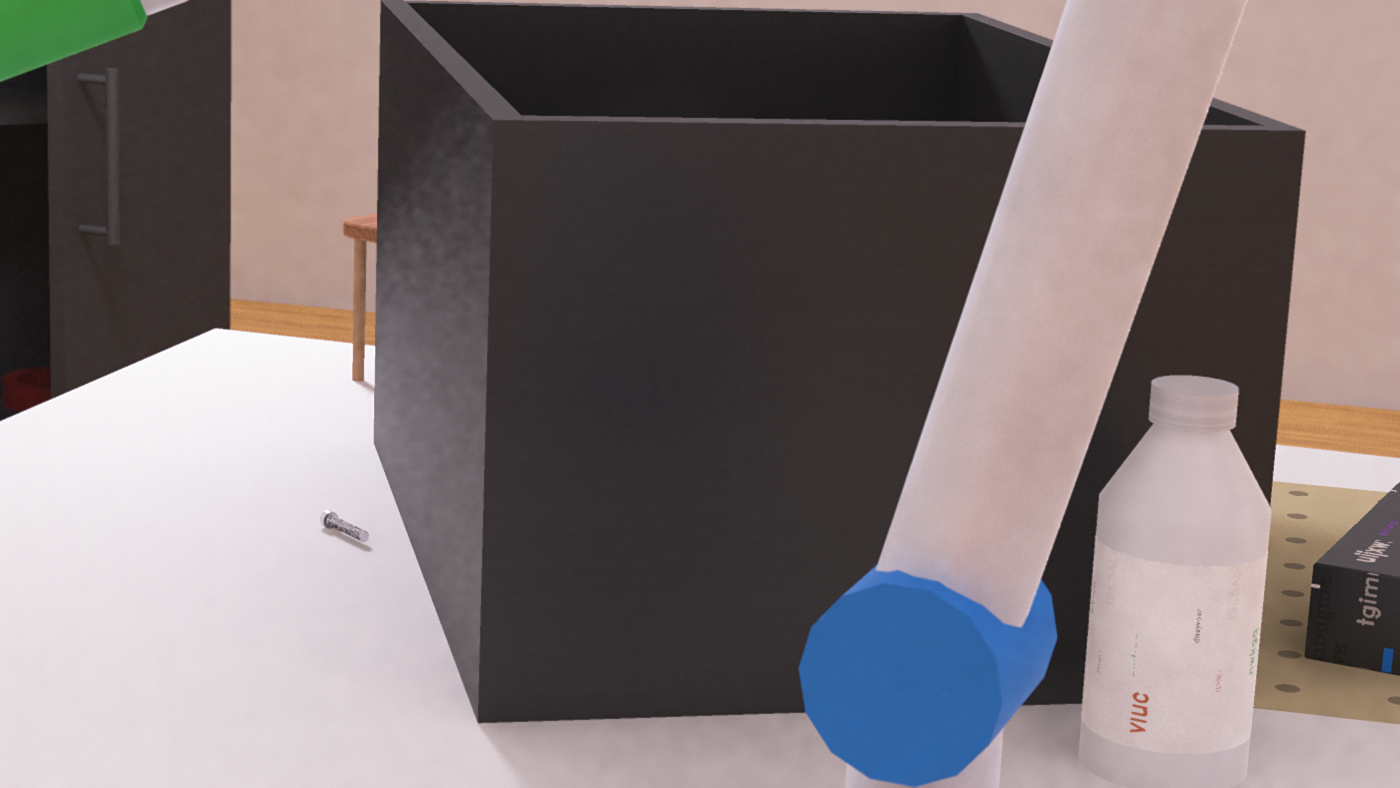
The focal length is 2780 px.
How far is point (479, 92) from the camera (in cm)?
102.3
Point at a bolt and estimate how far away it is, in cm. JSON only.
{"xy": [341, 525], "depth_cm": 122.8}
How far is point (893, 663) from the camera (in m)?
0.749
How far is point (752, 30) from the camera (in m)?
1.365
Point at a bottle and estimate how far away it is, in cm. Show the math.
Location: (1176, 599)
Edges: (1093, 575), (1263, 590)
Apparent size = √((1263 - 1093)² + (590 - 575)²) = 171 px
Actual size ≈ 5.9 cm
Depth = focal length × actual size / apparent size = 2780 × 5.9 / 171 = 95.9 cm
